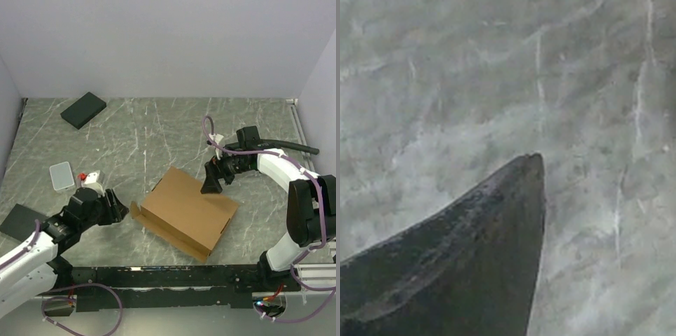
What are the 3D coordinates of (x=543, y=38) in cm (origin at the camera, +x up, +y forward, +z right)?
(3.3, 19.5, 0.9)

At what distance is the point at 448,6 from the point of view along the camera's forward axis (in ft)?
0.615

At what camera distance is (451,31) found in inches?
7.42

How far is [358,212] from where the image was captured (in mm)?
189

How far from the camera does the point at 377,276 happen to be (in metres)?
0.095

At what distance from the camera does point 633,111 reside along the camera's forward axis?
20.5cm

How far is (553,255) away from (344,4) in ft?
0.269

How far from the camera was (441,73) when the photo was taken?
189 mm

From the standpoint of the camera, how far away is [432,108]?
0.625 feet

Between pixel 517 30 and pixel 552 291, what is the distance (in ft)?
0.230

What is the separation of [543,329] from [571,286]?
1.3cm

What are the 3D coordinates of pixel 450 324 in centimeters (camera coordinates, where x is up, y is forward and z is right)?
(-1.8, 9.6, -0.6)

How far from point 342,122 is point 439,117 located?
2.2cm

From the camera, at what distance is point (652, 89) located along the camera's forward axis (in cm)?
20.6

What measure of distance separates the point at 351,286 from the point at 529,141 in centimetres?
11.1

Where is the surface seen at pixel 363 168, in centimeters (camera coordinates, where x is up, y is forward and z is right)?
(0.0, 18.8, -3.2)

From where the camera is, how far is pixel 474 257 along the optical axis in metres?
0.103
